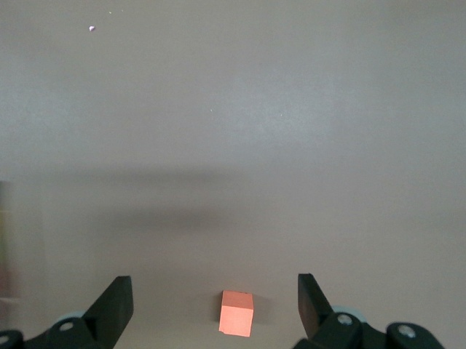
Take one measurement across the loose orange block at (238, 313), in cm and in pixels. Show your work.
Physical size ~ 6.4 cm
Edge pixels: (220, 311), (253, 315)
Size in pixels = sqrt((253 - 220)**2 + (315 - 311)**2) = 33 px
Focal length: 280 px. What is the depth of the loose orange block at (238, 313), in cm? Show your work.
Distance from the camera = focal length * physical size / size in pixels = 280 * 6.4 / 33 = 54.3 cm
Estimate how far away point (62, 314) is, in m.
0.602
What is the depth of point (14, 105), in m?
0.544
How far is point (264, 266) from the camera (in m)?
0.589
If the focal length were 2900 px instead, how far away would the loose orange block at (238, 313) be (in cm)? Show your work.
Distance from the camera = focal length * physical size / size in pixels = 2900 * 6.4 / 33 = 562.4 cm
